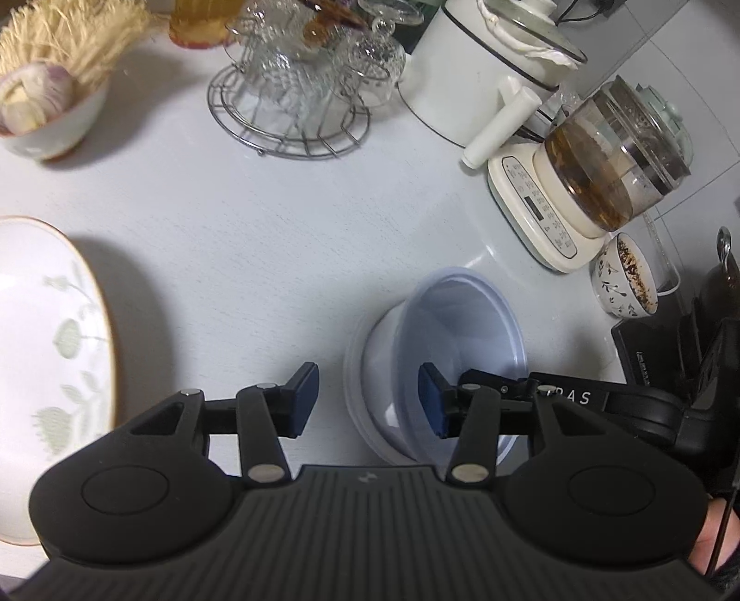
> What is the direct line distance between point (237, 299) and point (559, 357)? Measure in cm.
About 31.9 cm.
> How far into the scene is point (559, 357), counting from the camera? Measure in cm.
Somewhere near 32.9 cm.
> Please identify which of point (560, 433) and the white pot at (481, 79) is nearest the camera.
Looks like point (560, 433).
